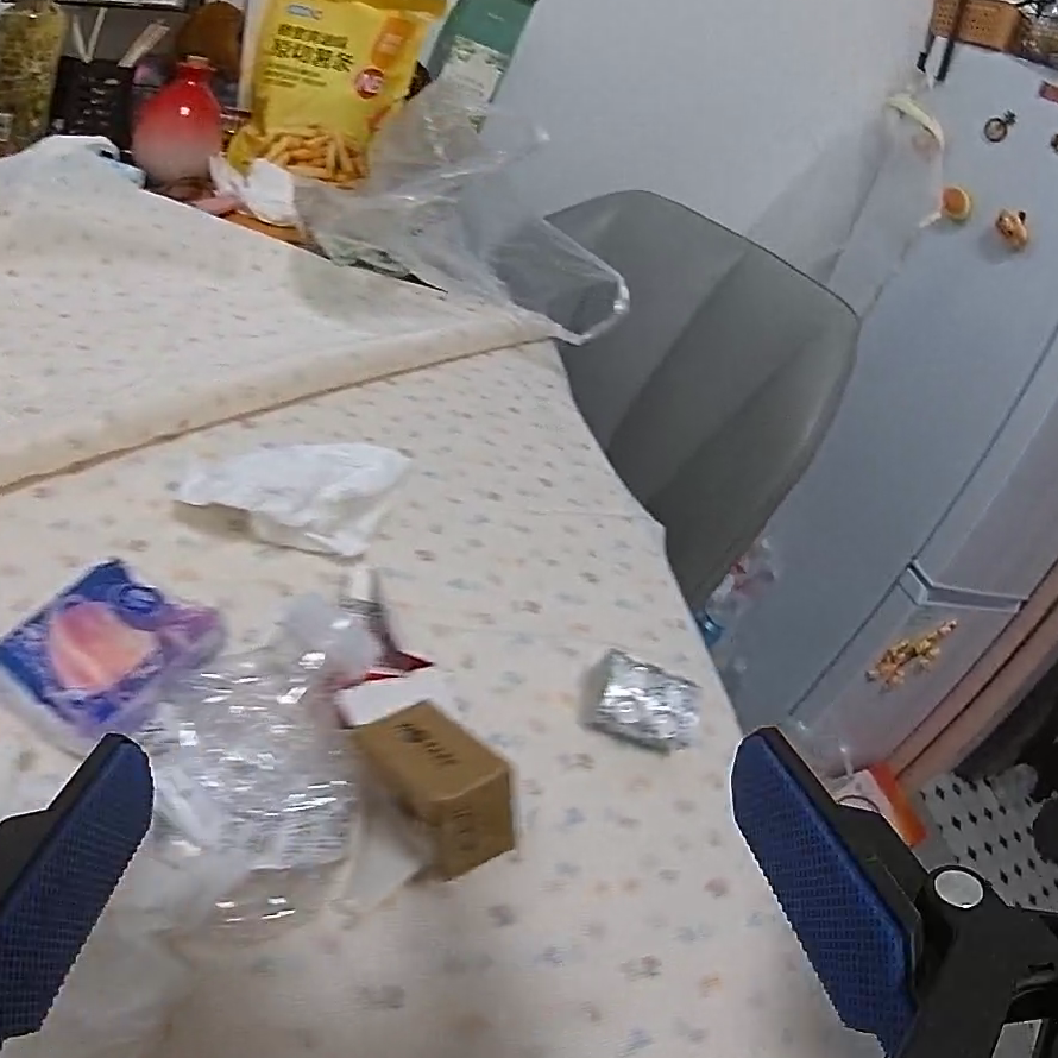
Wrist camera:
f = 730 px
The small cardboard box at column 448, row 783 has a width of 1.1 inches.
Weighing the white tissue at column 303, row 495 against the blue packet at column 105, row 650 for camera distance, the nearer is the blue packet.
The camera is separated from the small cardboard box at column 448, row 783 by 7.2 inches.
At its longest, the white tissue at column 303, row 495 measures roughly 3.4 inches.
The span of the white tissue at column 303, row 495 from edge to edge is 1.7 inches.
